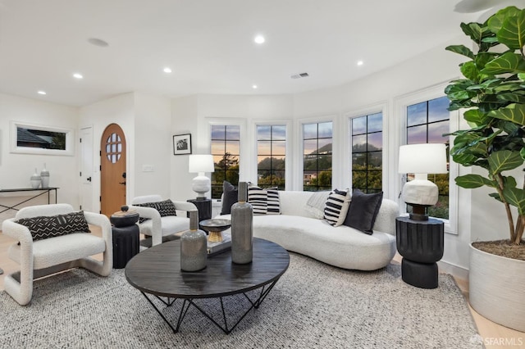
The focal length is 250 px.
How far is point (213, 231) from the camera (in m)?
2.059
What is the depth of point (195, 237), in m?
1.654
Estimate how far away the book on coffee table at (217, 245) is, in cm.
204.0
